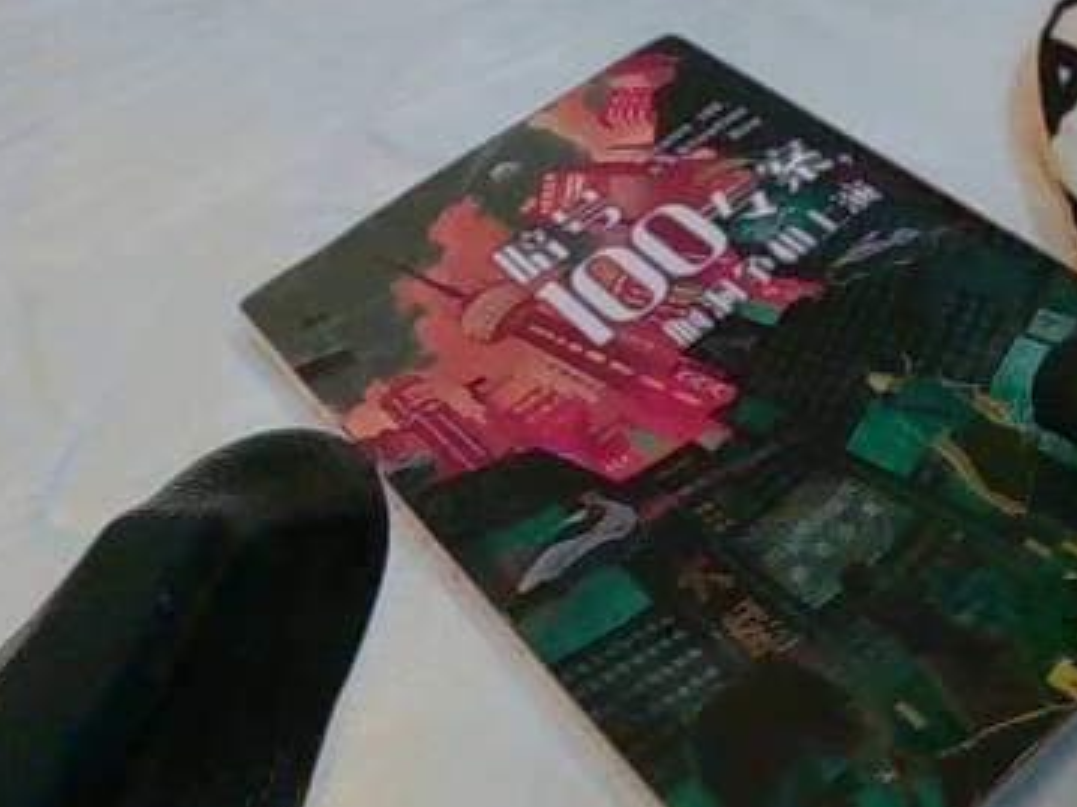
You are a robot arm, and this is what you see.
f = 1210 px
Measured across, the book located at (712, 463) comes to 0.14 m.
The distance from the camera to the book located at (712, 463) comes out to 0.25 m.
